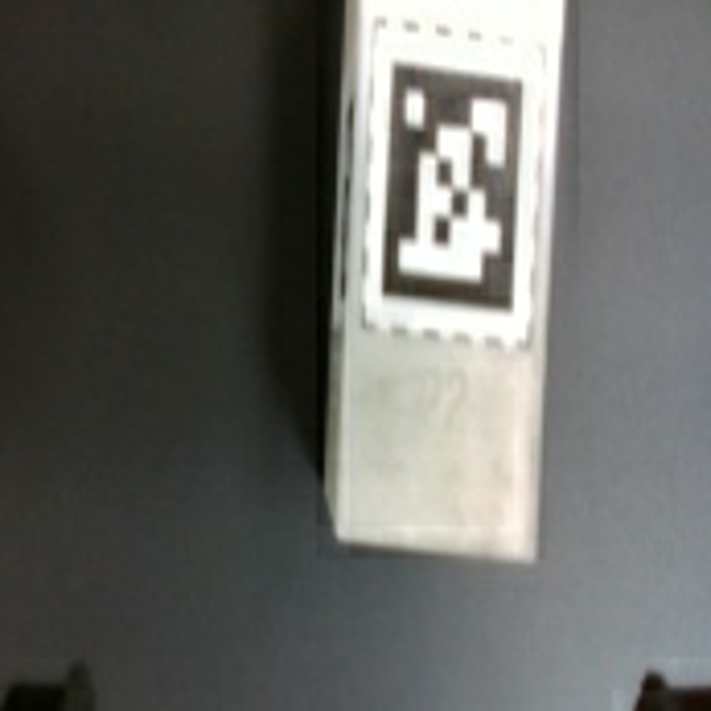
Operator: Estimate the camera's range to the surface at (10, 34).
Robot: Looks like 11.9 cm.
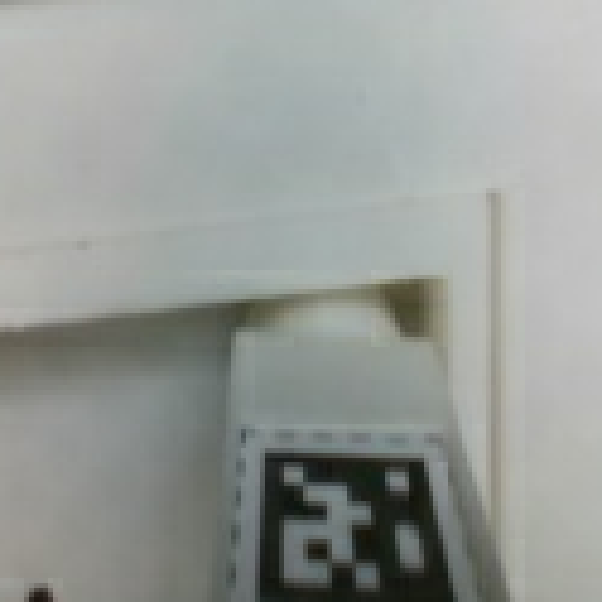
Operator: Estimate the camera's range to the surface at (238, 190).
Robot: Looks like 11.2 cm.
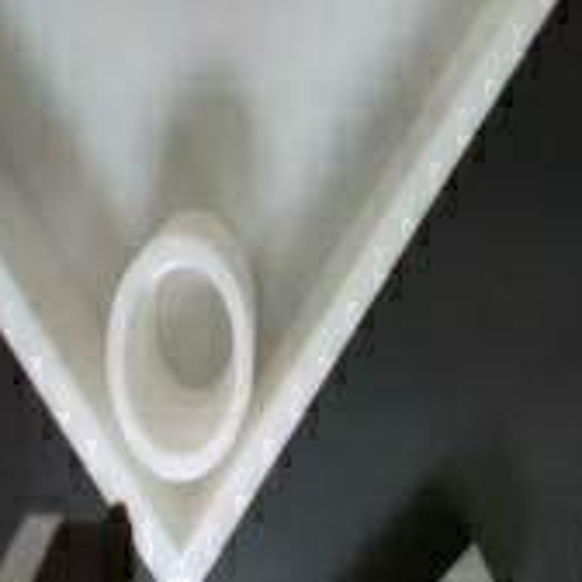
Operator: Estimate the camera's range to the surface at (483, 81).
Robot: Looks like 12.4 cm.
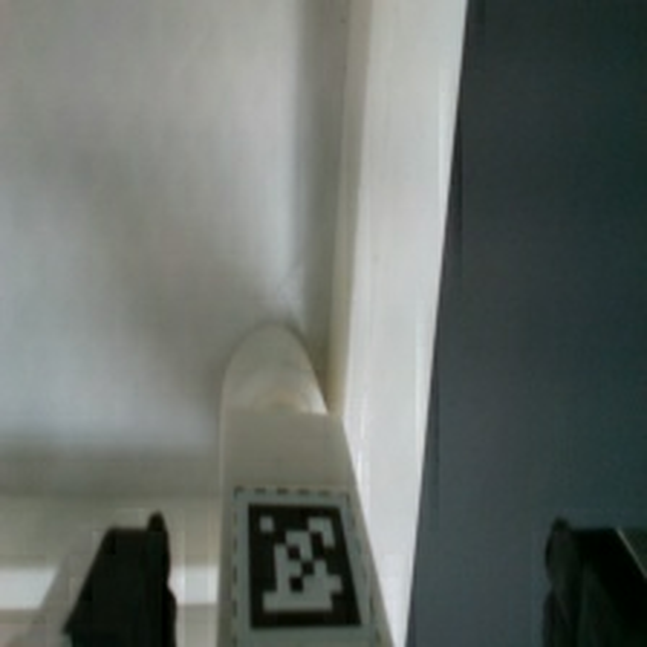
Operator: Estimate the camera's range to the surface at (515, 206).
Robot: Looks like 16.8 cm.
